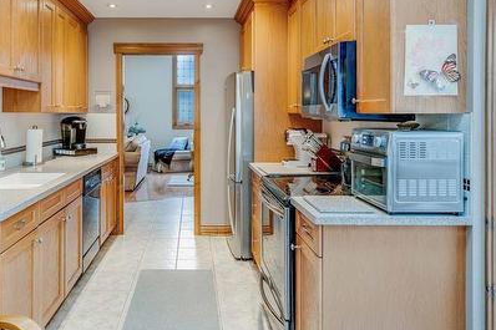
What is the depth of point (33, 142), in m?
3.590
